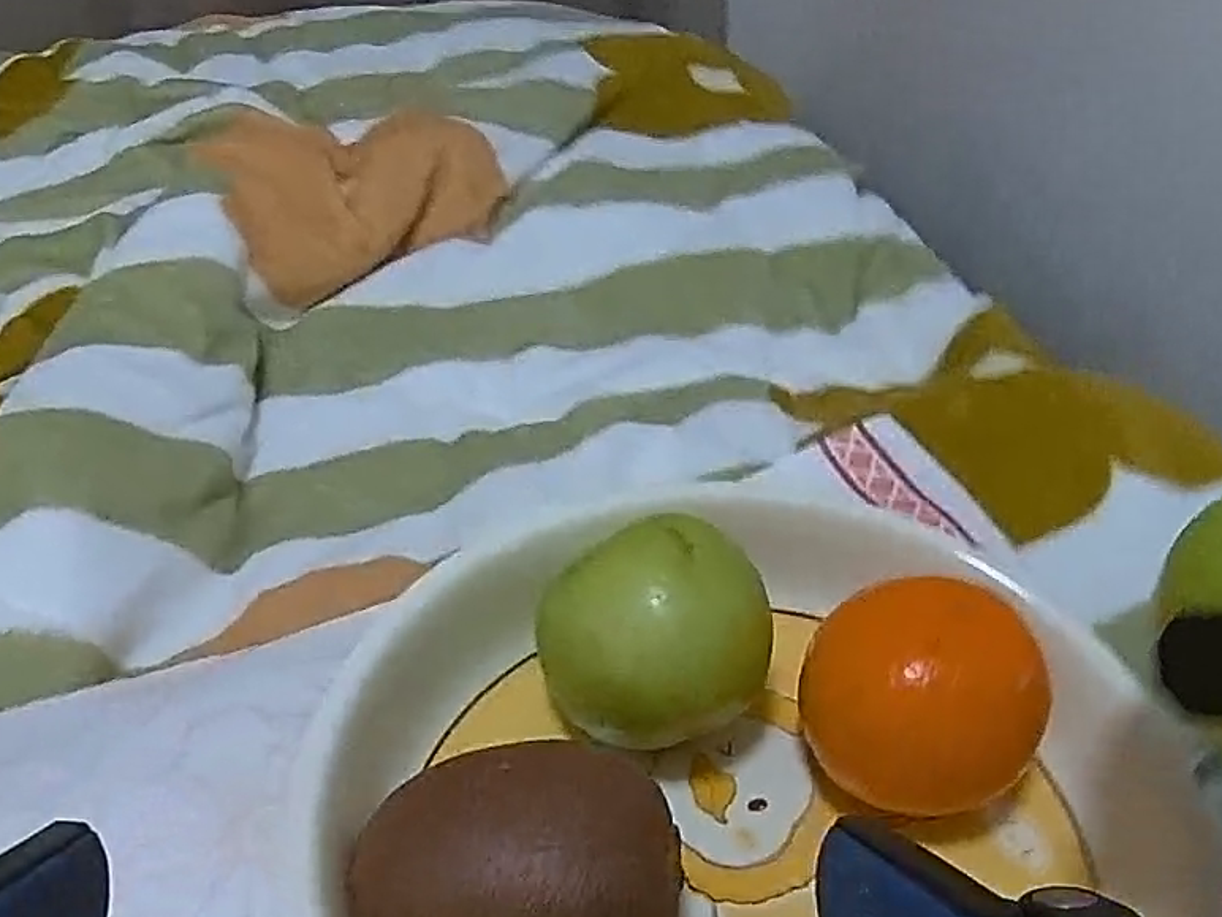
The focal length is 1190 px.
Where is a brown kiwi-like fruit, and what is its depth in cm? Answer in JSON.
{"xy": [515, 876], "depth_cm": 21.3}
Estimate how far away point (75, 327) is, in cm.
65.3
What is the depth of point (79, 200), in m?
0.801
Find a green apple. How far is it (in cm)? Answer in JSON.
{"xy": [652, 632], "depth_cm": 24.9}
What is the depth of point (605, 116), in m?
0.912
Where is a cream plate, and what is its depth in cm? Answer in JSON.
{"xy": [356, 711], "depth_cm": 24.7}
